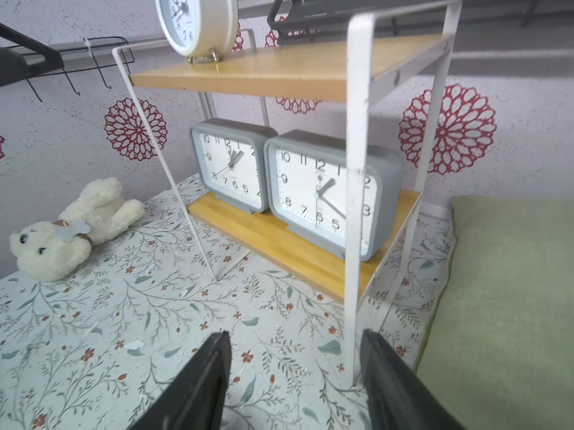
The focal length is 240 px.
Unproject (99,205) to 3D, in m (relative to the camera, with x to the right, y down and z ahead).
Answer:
(-0.431, -0.021, 0.570)

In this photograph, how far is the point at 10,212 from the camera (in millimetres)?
589

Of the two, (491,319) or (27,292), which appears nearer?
(491,319)

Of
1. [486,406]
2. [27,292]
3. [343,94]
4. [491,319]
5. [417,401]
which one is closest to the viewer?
[417,401]

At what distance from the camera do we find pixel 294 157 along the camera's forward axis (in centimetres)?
26.5

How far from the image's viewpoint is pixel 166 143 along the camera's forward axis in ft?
2.696

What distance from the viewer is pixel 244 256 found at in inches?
20.31

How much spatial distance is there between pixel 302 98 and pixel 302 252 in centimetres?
17.0

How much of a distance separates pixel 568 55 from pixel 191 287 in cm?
69.8

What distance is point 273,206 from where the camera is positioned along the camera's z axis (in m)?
0.315

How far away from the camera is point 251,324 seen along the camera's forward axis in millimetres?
396

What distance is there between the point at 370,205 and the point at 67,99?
30.25 inches

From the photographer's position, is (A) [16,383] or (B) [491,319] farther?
(A) [16,383]

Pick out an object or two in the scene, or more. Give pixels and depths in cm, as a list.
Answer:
- grey clocks [307, 193]: 27.4 cm

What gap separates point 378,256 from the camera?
0.254 metres

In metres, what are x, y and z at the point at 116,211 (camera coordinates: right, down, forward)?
(-0.415, -0.007, 0.601)

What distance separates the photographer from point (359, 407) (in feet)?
0.968

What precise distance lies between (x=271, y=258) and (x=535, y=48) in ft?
1.605
